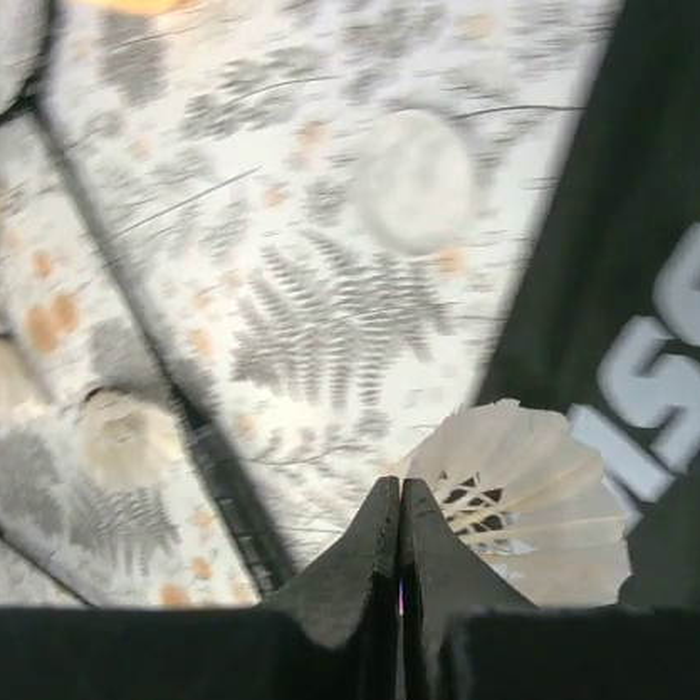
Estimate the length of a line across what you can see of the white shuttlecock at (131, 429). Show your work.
Real span: about 6.6 cm
Edges: (131, 397), (131, 487)
Span in the image = 487 - 397 = 90 px
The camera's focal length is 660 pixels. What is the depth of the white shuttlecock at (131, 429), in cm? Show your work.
Distance = focal length * real span / span in the image = 660 * 6.6 / 90 = 48.4 cm
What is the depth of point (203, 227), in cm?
38.4
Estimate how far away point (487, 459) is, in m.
0.169
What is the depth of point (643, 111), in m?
0.244
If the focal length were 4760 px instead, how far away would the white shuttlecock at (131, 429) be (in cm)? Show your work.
Distance = focal length * real span / span in the image = 4760 * 6.6 / 90 = 349.1 cm
